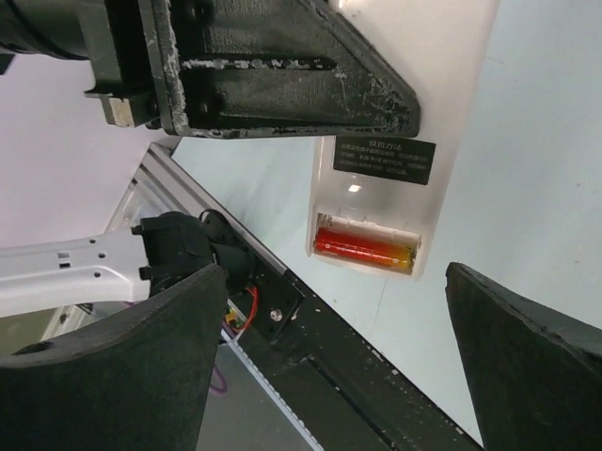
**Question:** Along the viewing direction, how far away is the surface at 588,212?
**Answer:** 32.0 cm

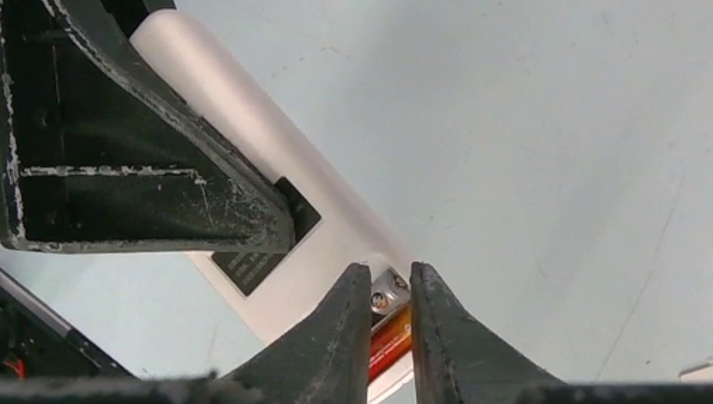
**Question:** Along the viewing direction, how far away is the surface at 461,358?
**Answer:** 8.5 cm

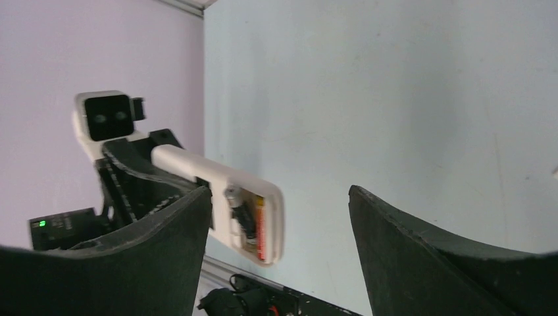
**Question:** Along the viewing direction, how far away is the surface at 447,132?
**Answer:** 37.8 cm

